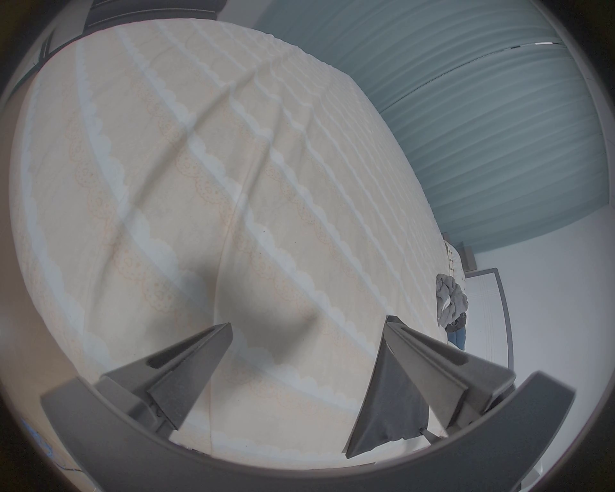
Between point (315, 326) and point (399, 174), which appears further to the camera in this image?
point (399, 174)

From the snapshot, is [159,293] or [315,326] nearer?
[159,293]

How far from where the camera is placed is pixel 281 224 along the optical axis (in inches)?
6.10

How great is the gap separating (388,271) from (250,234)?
24.6 centimetres

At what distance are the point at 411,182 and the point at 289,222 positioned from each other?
2.762ft

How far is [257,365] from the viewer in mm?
106

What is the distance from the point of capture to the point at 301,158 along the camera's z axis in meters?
0.196

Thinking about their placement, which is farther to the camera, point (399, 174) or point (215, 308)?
point (399, 174)

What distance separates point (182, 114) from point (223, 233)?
0.121 metres

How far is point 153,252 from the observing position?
81 mm

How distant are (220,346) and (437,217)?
6.218 ft

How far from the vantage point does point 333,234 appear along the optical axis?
20.1 centimetres

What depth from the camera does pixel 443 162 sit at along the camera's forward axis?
105.6cm

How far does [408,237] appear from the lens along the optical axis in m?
0.413

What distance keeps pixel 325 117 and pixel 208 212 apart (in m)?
0.303

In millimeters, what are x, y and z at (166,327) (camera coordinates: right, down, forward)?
(-86, 49, 76)

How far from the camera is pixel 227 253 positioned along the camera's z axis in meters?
0.115

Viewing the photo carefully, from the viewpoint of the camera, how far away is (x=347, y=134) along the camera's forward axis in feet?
1.051

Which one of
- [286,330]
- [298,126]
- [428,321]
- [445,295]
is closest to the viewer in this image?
[286,330]

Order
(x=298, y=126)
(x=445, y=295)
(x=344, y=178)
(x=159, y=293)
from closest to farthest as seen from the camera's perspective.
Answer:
(x=159, y=293) → (x=298, y=126) → (x=344, y=178) → (x=445, y=295)

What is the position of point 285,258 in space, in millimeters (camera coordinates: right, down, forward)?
(-19, 11, 149)

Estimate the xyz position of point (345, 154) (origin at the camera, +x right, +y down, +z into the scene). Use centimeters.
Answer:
(7.3, -17.2, 28.3)

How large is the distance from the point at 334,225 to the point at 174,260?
171 millimetres
